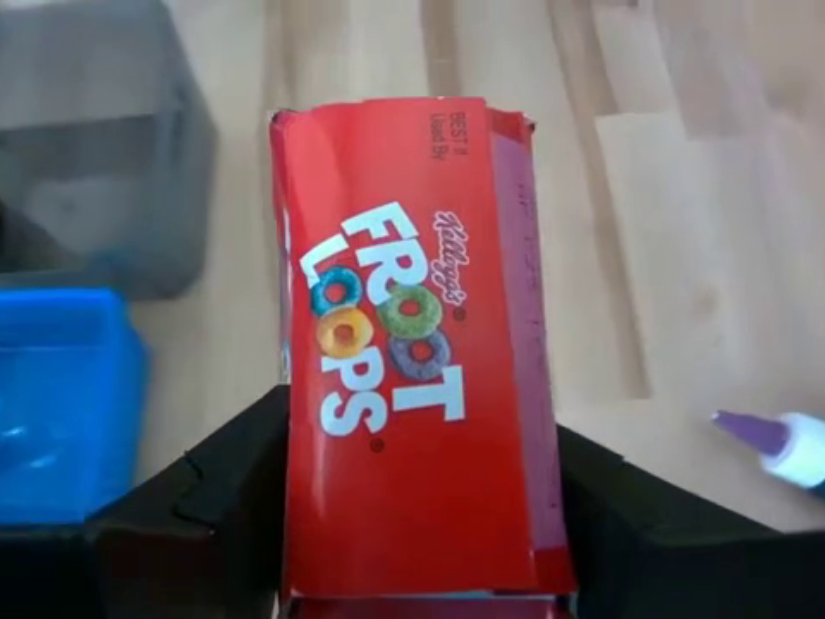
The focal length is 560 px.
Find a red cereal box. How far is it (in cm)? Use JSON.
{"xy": [425, 480], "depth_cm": 6.5}
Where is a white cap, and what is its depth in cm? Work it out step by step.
Pixel: (810, 456)
Edges: (789, 480), (819, 420)
Size in the image = sqrt((819 - 789)^2 + (480 - 420)^2) = 67 px
True size ≈ 2.7 cm
Distance = focal length * true size / size in the image = 560 * 2.7 / 67 = 22.6 cm
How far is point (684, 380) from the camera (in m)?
0.26
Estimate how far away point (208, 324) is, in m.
0.30
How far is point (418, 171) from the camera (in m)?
0.07
